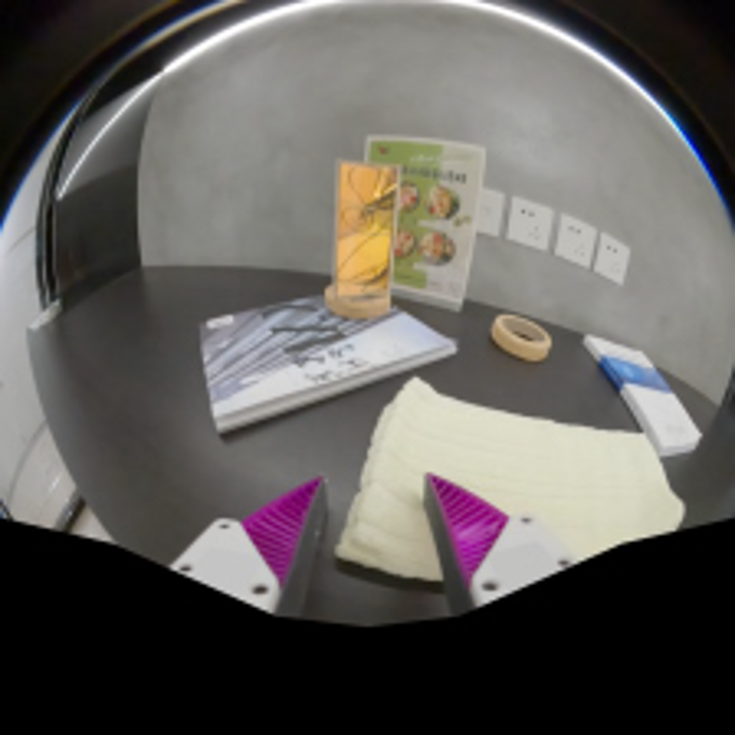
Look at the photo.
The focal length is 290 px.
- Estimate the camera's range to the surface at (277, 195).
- The surface at (277, 195) lies at roughly 53.8 cm from the camera.
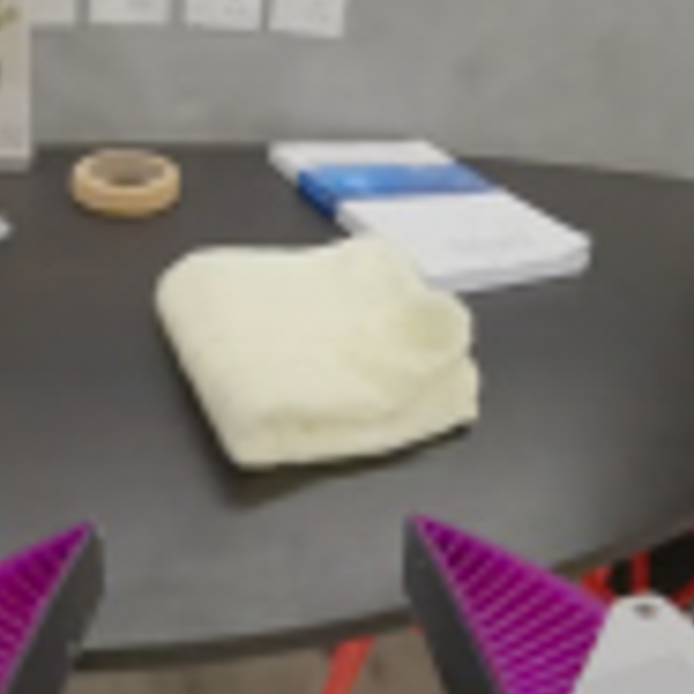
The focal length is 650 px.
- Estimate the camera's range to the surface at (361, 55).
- The surface at (361, 55) lies at roughly 73.7 cm from the camera.
